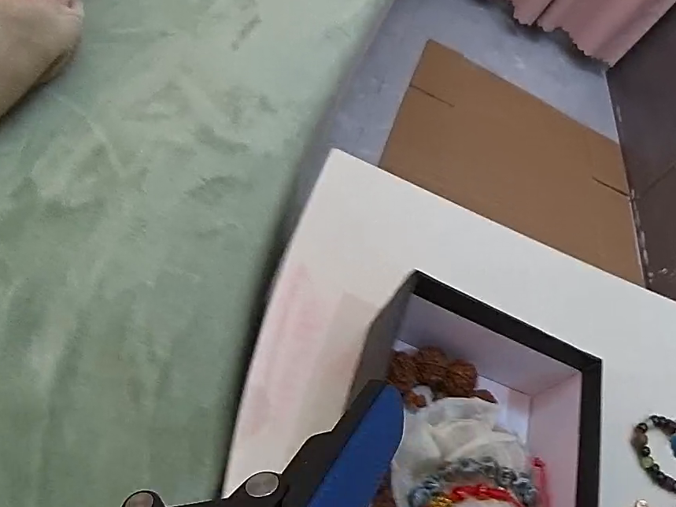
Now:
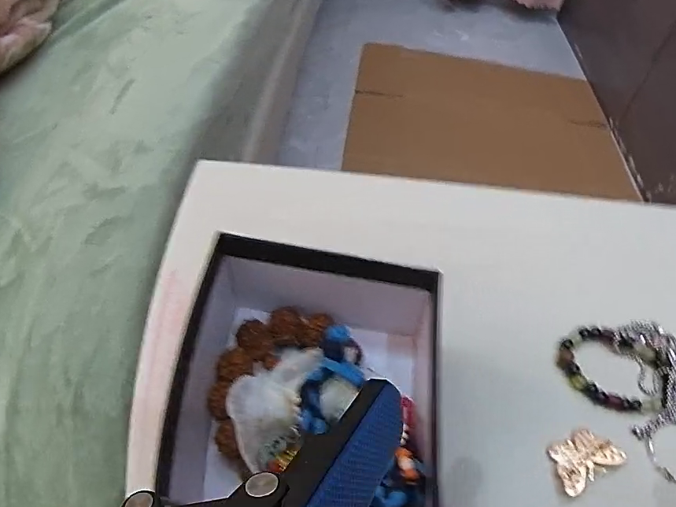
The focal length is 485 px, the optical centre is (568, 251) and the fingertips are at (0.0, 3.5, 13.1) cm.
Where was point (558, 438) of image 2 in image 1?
[626, 506]
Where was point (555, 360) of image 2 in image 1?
[630, 440]
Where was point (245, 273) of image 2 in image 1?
[415, 310]
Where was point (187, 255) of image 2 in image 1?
[320, 254]
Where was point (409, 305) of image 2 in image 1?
[544, 372]
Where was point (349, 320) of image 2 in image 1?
[484, 370]
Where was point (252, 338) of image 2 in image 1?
[401, 372]
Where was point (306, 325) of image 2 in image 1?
[454, 371]
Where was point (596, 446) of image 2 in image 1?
out of view
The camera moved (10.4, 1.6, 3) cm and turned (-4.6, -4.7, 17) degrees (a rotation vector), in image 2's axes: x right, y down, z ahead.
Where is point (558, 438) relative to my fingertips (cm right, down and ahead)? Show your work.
Same point in image 1: (626, 506)
Lens distortion: too large to triangulate
Depth: about 24.2 cm
Right of the camera: about -0.5 cm
Down from the camera: about 9.8 cm
Offset = (right, down, depth) - fingertips = (-0.5, 9.8, 24.2) - (0.0, 3.5, 13.1) = (-0.5, 6.3, 11.1) cm
If I closed now, would that point be between the fingertips? no
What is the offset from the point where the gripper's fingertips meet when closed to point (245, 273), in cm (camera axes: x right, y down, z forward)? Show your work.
Same point in image 1: (415, 310)
Lens distortion: too large to triangulate
Depth: about 18.5 cm
Right of the camera: about -14.7 cm
Down from the camera: about 1.0 cm
Offset = (right, down, depth) - fingertips = (-14.7, 1.0, 18.5) - (0.0, 3.5, 13.1) = (-14.7, -2.5, 5.4) cm
If I closed now, would that point be between the fingertips? no
